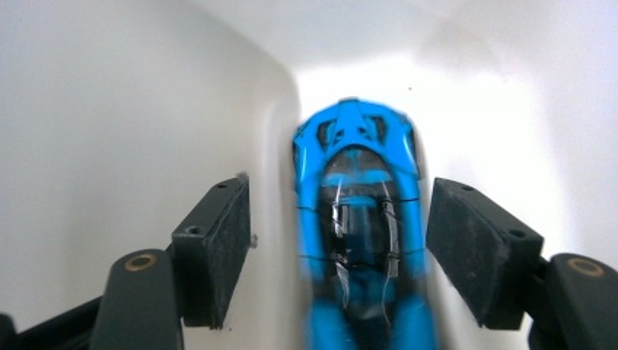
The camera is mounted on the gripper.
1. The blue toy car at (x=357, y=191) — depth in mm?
174 millimeters
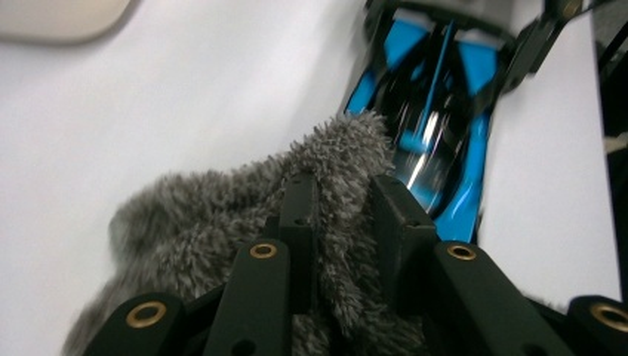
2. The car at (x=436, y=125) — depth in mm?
133 millimeters
